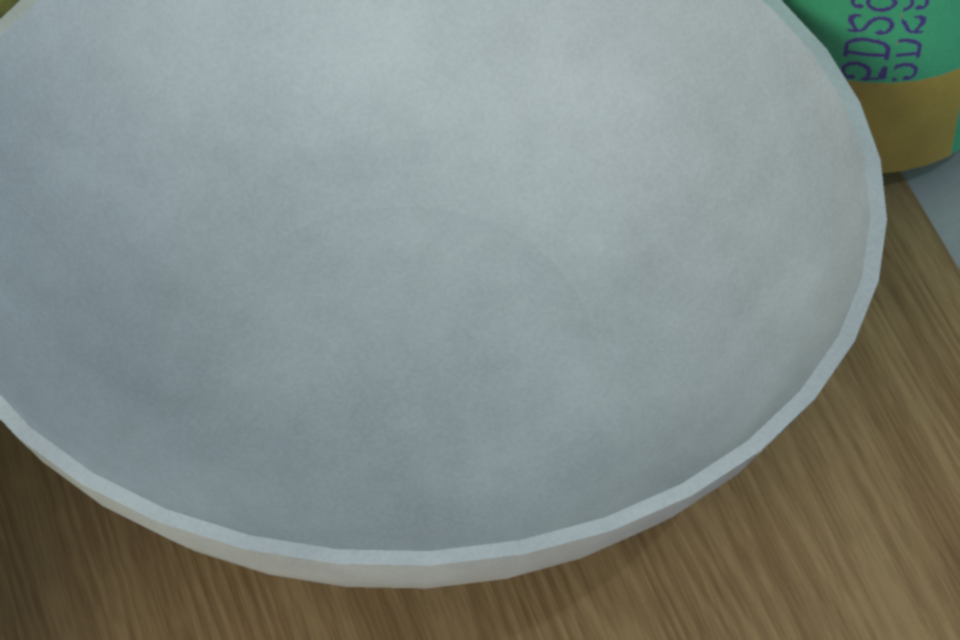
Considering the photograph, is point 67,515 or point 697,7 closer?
point 67,515

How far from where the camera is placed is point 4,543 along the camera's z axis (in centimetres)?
55.9

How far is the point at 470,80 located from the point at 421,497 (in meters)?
0.102

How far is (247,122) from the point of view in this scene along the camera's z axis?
2.020 feet

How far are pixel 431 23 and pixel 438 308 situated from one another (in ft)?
0.214

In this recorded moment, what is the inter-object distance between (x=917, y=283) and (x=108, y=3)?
17.2 cm

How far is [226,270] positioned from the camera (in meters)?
0.601

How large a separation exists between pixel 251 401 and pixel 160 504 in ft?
0.146

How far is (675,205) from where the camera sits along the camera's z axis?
0.601 m

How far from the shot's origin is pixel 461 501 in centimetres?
56.1

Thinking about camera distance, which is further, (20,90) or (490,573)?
(20,90)

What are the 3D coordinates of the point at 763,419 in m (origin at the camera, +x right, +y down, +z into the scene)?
(0.051, 0.018, 0.537)

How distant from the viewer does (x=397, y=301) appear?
0.596 meters

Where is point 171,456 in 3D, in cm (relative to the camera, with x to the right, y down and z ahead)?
(-5.8, 2.6, 56.2)

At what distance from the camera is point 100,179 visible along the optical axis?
0.597 metres

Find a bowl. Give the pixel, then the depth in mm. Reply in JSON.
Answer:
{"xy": [421, 267], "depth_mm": 602}

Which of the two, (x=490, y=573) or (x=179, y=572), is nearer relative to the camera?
(x=490, y=573)

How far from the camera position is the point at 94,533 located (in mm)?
561
